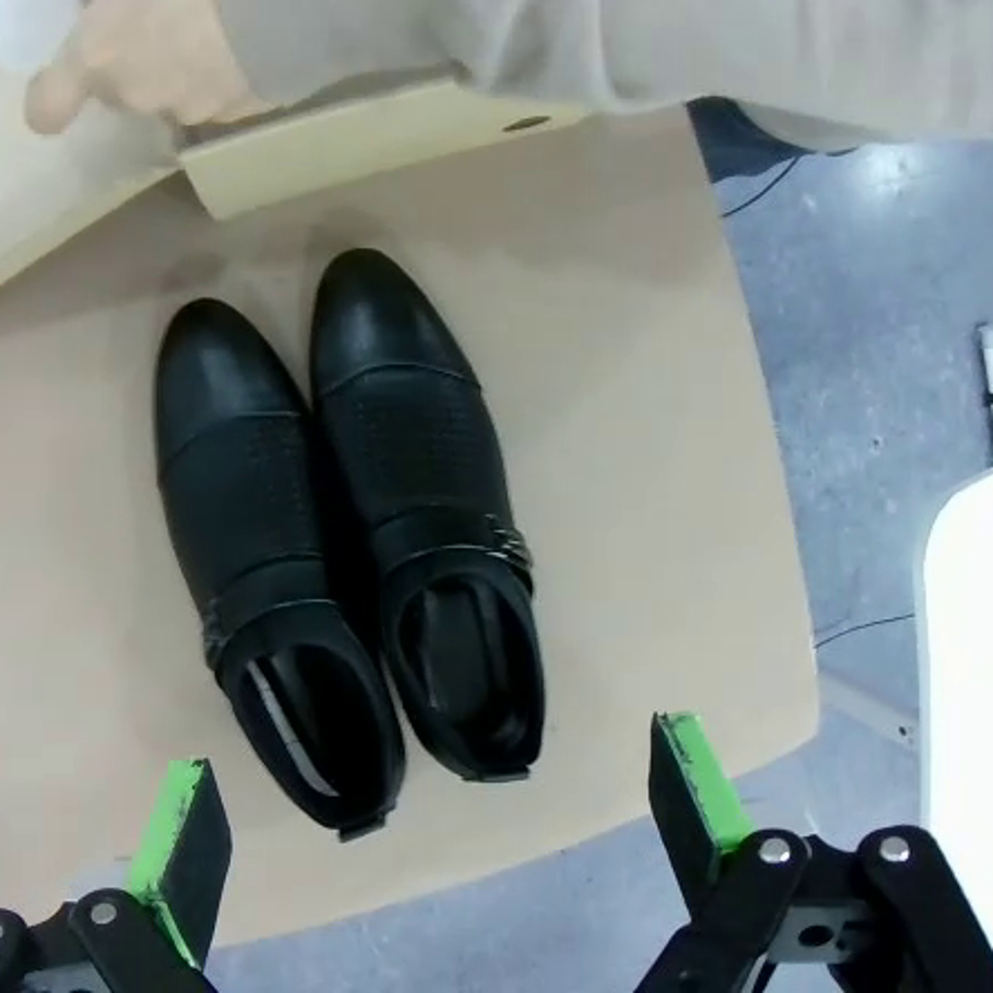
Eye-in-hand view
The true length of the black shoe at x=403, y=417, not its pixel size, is 0.264m.
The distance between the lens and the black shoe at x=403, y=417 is 0.368m.
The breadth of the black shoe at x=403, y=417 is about 0.066m.
